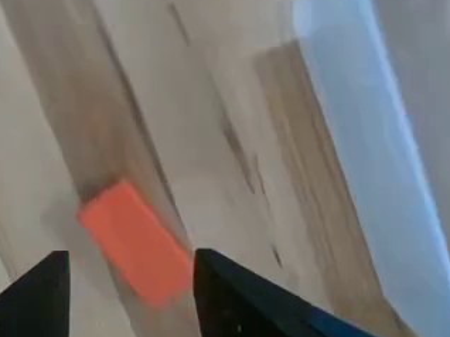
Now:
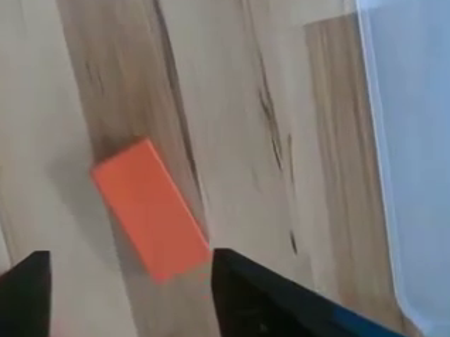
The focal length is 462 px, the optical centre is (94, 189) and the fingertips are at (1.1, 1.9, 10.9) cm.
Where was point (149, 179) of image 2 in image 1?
[131, 215]
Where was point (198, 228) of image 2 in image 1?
[183, 252]
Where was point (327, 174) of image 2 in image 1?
[297, 187]
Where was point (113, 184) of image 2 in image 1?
[100, 224]
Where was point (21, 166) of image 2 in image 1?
[18, 218]
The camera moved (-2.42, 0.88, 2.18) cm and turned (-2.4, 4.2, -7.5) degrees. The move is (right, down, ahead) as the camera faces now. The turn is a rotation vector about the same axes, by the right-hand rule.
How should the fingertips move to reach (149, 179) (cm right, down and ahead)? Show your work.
In image 1: (131, 215)
Lens distortion: small
Without the rotation = (131, 215) rotated by (2.4, -4.2, 7.5) degrees = (95, 198)
Parallax in x = 95 - 149 = -54 px
Pixels from centre = 95 - 94 = 1 px
Depth = (focal length · move right - pixels from centre · move ahead) / parallax = (462 · (-2.42) - 1 · 2.18) / (-54) = (-1118.04 - 2.18) / (-54) = -1120.22 / (-54) = 20.7 cm
Right of the camera = (x - centre x) · depth / focal length = (149 - 94) · 20.7 / 462 = 2.5 cm
Down from the camera = (y - centre y) · depth / focal length = (179 - 189) · 20.7 / 462 = -0.4 cm
From the fingertips = (right, down, depth) - fingertips = (2.5, -0.4, 20.7) - (1.1, 1.9, 10.9) = (1.4, -2.3, 9.8) cm
Is that point where the fingertips would close? no
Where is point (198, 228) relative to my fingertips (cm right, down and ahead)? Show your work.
In image 1: (183, 252)
Lens distortion: small
Without the rotation = (183, 252) rotated by (2.4, -4.2, 7.5) degrees = (140, 241)
Parallax in x = 140 - 198 = -58 px
Pixels from centre = 140 - 94 = 46 px
Depth = (focal length · move right - pixels from centre · move ahead) / parallax = (462 · (-2.42) - 46 · 2.18) / (-58) = (-1118.04 - 100.28) / (-58) = -1218.32 / (-58) = 21.0 cm
Right of the camera = (x - centre x) · depth / focal length = (198 - 94) · 21.0 / 462 = 4.7 cm
Down from the camera = (y - centre y) · depth / focal length = (228 - 189) · 21.0 / 462 = 1.8 cm
From the fingertips = (right, down, depth) - fingertips = (4.7, 1.8, 21.0) - (1.1, 1.9, 10.9) = (3.6, -0.1, 10.1) cm
Is that point where the fingertips would close? no
